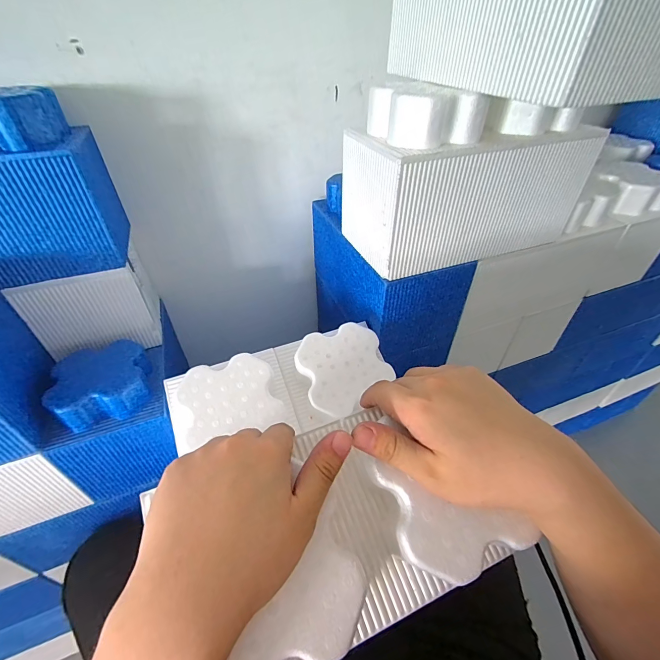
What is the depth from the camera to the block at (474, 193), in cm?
46.8
